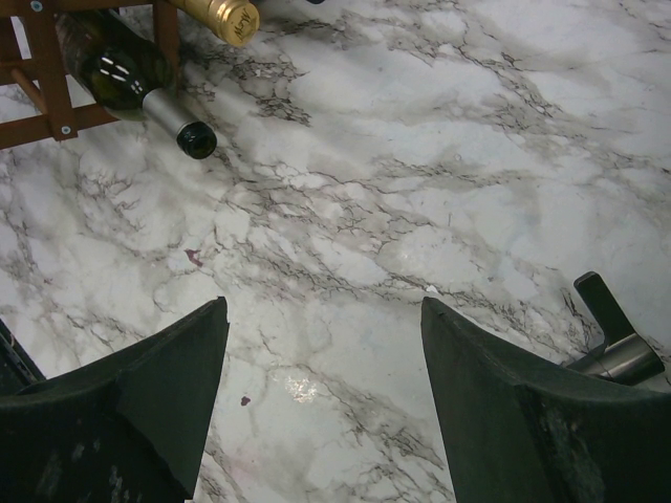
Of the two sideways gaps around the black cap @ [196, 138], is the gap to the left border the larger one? No
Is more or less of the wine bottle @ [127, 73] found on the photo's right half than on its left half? Less
